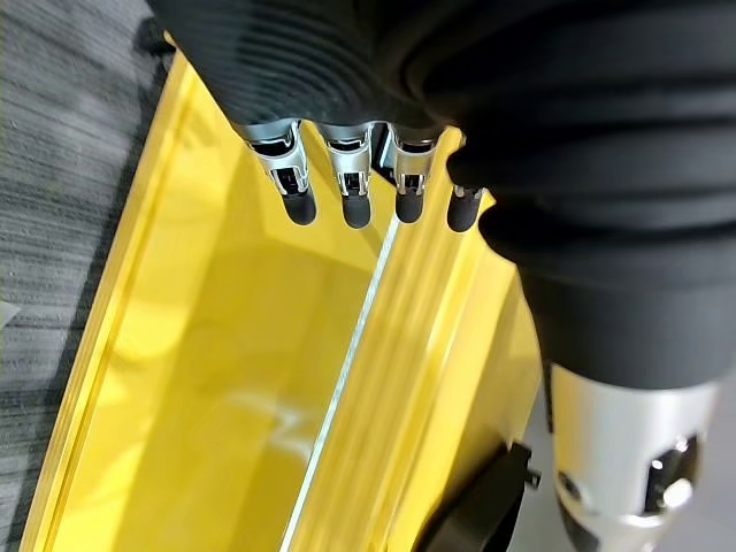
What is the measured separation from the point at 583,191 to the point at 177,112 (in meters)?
0.45

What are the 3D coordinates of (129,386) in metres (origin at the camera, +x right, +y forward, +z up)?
(-0.286, 0.420, -0.104)

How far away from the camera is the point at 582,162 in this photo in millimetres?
47

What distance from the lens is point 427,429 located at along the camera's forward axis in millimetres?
213

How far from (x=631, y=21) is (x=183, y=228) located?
464mm

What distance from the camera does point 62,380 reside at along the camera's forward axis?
51.4cm

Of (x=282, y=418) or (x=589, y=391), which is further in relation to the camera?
(x=282, y=418)

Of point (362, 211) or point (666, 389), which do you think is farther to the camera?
point (362, 211)

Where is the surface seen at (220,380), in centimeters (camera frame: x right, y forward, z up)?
(-22.4, 52.1, -11.9)

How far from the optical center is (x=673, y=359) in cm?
5.5

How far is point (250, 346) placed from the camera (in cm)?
54.7

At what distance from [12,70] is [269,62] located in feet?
1.80

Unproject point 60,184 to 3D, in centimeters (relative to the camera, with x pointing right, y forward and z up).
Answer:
(-40.4, 46.2, 14.5)

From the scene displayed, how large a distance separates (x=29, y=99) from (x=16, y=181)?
0.317 feet

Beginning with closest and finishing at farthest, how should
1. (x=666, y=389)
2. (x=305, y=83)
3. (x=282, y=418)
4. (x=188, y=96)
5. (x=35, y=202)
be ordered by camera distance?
(x=666, y=389)
(x=305, y=83)
(x=188, y=96)
(x=35, y=202)
(x=282, y=418)

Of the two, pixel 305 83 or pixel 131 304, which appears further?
pixel 131 304

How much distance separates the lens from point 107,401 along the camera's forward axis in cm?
40.5

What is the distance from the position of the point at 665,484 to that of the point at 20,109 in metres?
0.63

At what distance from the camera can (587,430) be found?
66mm

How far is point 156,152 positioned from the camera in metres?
0.38

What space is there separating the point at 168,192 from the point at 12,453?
0.43m

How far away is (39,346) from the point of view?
0.48 m

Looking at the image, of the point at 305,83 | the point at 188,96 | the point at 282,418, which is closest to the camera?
the point at 305,83
